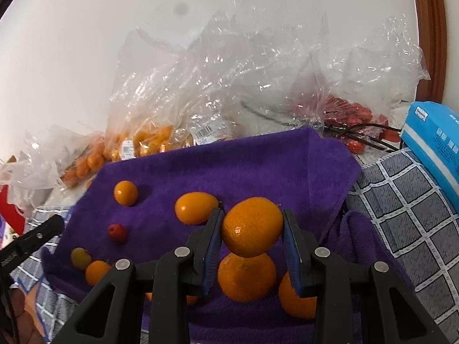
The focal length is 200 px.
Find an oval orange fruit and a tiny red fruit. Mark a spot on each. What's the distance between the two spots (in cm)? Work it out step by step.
Oval orange fruit: pixel (196, 207), depth: about 18.1 cm
Tiny red fruit: pixel (117, 232), depth: about 17.7 cm
Offset across the image: about 10.3 cm
Depth offset = 18.1 - 17.7 = 0.4 cm
Total distance = sqrt(offset across the image^2 + depth offset^2) = sqrt(10.3^2 + 0.4^2) = 10.3 cm
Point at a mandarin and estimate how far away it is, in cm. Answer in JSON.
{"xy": [252, 227], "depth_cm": 9.6}
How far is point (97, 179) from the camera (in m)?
0.24
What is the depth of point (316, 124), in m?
0.24
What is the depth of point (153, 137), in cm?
30.0
